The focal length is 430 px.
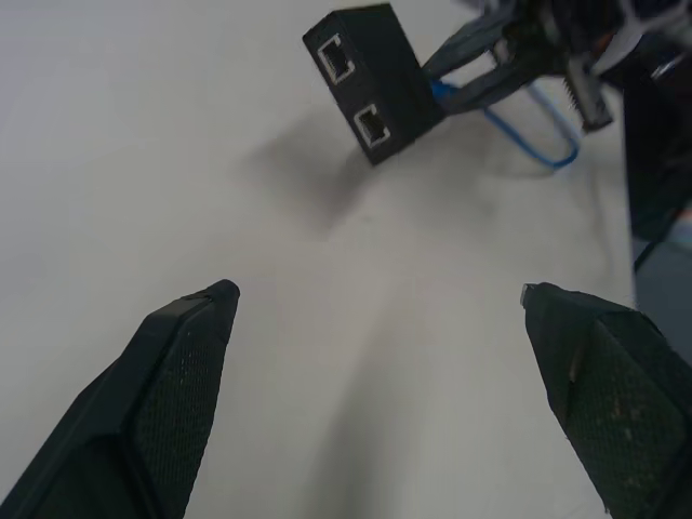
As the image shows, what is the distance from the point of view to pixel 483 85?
19.3cm

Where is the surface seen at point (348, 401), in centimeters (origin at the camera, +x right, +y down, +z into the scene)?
(0.1, 5.0, 15.6)

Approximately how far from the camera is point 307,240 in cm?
19.6

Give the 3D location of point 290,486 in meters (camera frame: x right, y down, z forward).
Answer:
(-0.017, 0.068, 0.129)

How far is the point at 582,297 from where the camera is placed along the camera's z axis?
0.08m

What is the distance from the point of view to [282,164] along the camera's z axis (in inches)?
8.75

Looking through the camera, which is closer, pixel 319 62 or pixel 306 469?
pixel 306 469

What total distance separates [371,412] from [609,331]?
0.337ft

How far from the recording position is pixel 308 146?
0.24m

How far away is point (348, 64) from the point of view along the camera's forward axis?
0.551ft

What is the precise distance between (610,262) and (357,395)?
21.7 centimetres

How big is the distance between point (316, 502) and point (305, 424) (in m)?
0.02

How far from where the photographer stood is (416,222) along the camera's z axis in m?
0.23

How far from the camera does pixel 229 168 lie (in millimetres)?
208

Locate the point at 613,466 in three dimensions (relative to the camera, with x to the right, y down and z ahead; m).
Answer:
(0.043, 0.033, 0.068)

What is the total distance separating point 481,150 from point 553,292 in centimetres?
23.7

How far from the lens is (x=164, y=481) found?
64 millimetres

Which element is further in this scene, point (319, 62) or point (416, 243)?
point (416, 243)

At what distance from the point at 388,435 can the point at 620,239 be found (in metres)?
0.25

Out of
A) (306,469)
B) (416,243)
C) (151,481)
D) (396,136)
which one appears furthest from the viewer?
(416,243)

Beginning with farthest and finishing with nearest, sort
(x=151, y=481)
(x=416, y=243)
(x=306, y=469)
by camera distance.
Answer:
1. (x=416, y=243)
2. (x=306, y=469)
3. (x=151, y=481)

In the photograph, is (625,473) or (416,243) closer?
(625,473)
